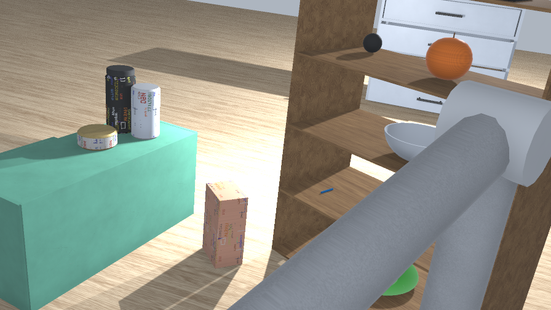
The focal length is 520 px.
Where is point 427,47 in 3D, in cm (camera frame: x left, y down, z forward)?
(-69.8, -49.7, 240.0)

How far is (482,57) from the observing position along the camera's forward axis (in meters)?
2.335

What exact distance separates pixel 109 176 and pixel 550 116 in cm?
82.6

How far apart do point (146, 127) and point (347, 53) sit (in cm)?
49.1

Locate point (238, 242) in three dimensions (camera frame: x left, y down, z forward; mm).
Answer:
(84, 196, 1174)

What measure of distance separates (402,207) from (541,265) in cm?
108.1

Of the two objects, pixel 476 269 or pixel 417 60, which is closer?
pixel 476 269

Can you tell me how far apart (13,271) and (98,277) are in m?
0.184

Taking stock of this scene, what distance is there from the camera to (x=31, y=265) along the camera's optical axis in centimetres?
95.0

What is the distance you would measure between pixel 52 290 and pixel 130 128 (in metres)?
0.414

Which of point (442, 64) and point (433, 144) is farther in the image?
point (442, 64)

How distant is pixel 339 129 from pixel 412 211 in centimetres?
71.4

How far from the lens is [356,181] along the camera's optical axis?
1.294 meters

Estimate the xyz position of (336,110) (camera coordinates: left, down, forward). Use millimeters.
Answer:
(-148, -108, 1259)

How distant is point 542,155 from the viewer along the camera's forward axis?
1.842 ft

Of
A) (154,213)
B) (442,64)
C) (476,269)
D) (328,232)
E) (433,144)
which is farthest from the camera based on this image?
(154,213)

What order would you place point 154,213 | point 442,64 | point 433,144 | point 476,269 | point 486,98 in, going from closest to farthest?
1. point 433,144
2. point 486,98
3. point 476,269
4. point 442,64
5. point 154,213

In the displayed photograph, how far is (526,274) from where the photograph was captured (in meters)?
1.027

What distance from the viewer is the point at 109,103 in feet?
4.006

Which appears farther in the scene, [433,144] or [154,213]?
[154,213]

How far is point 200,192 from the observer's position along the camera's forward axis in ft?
4.984

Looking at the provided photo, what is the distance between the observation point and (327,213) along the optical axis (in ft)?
3.689

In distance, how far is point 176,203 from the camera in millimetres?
1312
